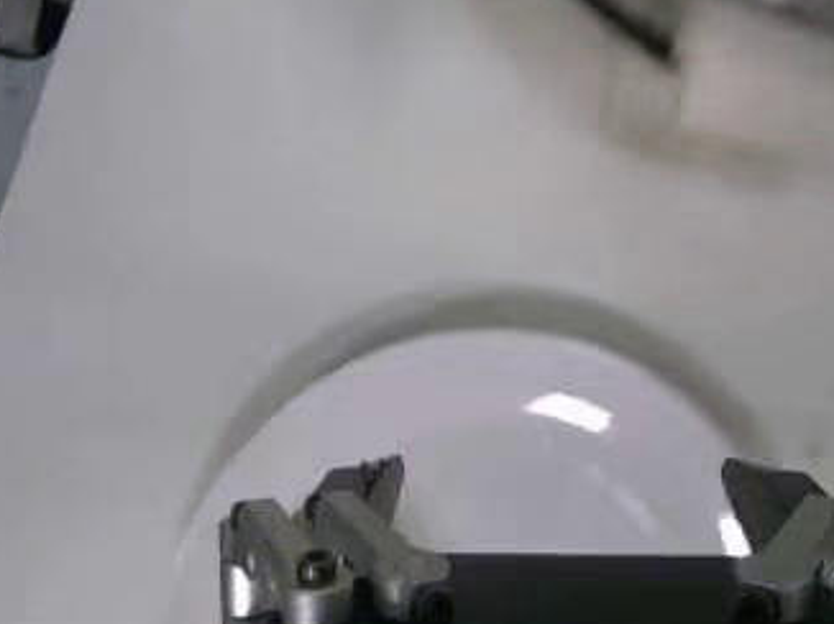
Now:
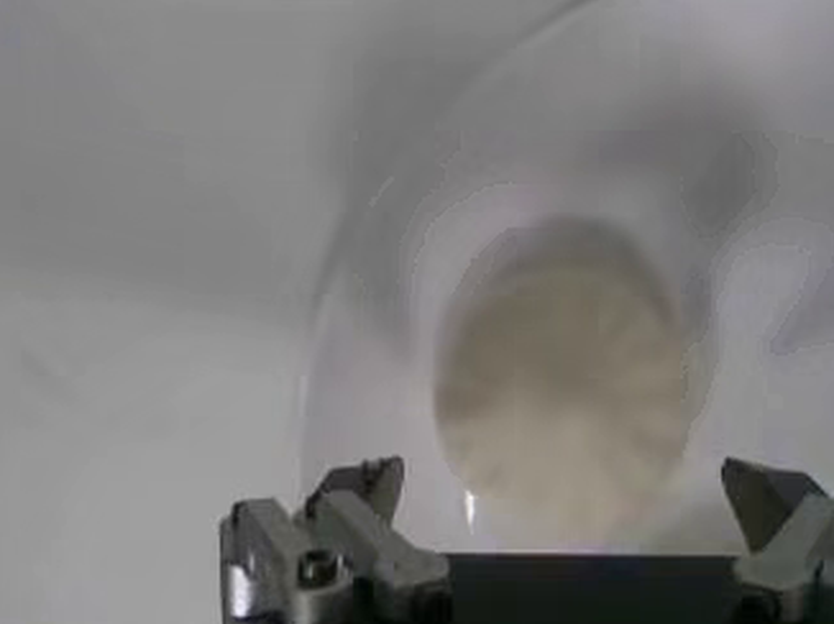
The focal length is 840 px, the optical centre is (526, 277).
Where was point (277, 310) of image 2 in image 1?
[147, 548]
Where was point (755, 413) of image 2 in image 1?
hidden
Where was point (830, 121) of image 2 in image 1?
[508, 418]
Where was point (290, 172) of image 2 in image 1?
[160, 454]
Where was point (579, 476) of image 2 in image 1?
out of view
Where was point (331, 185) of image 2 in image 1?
[188, 462]
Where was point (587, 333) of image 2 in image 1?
hidden
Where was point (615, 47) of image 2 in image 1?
[370, 379]
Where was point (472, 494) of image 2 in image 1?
out of view
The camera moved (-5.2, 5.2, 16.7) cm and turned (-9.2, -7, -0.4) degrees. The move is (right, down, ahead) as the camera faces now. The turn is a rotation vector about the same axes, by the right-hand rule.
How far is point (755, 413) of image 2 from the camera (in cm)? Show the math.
Match in image 1: hidden, so can't triangulate
Depth ~ 27.1 cm
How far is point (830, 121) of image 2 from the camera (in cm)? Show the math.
Match in image 1: (508, 418)
Lens distortion: small
With the camera's turn undone = (508, 418) rotated by (9.2, 7, 0.4) degrees = (610, 282)
Parallax in x = 610 - 830 = -220 px
Pixels from centre = 610 - 526 = 84 px
Depth = (focal length * move right - pixels from centre * move ahead) / parallax = (840 * (-5.2) - 84 * 16.7) / (-220) = (-4368 - 1402.8) / (-220) = -5770.8 / (-220) = 26.2 cm
